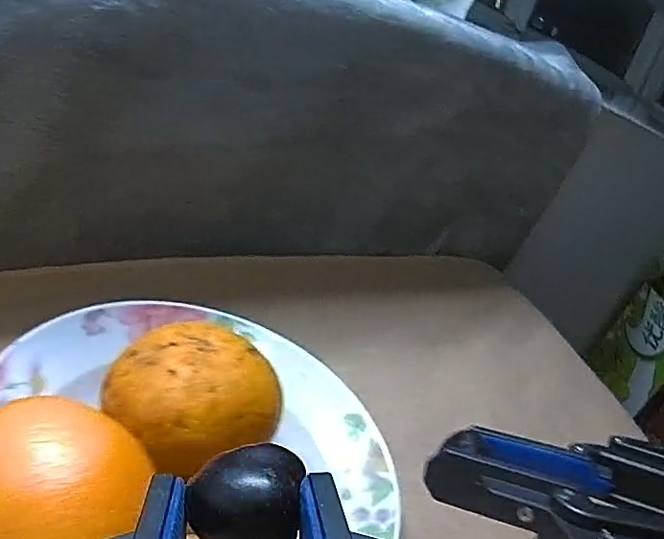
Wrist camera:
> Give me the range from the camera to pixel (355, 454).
25.4 centimeters
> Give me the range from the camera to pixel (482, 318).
43.4 centimeters
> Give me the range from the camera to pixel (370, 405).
31.7 centimeters
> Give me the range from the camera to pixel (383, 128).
35.1 centimeters
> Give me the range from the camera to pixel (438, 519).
27.0 centimeters
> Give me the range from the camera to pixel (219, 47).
26.3 centimeters
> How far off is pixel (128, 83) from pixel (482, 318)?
30.1 centimeters
